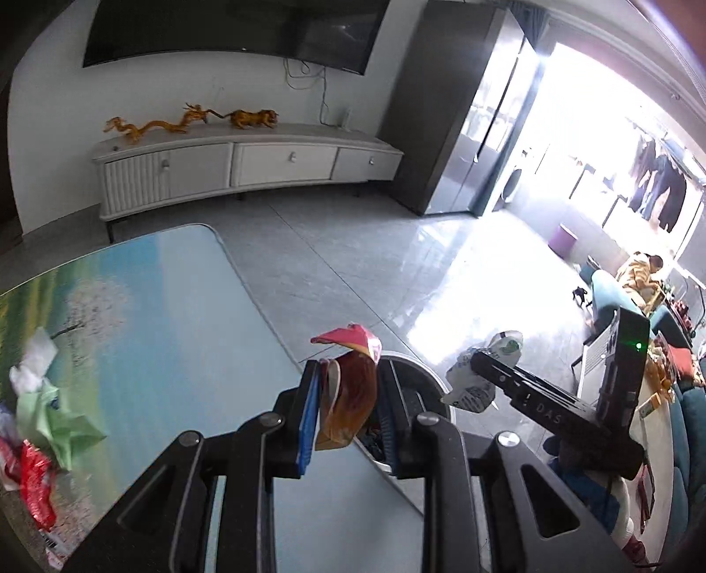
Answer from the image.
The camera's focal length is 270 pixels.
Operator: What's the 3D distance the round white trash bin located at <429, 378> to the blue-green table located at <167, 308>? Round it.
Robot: about 0.48 m
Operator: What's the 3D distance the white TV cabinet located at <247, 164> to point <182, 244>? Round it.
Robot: about 1.00 m
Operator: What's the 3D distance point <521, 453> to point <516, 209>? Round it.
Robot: about 4.14 m
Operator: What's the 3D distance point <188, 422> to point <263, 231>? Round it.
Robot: about 1.12 m
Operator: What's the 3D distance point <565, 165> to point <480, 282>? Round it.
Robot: about 2.89 m
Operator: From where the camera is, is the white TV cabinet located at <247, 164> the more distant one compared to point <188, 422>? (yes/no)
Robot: yes
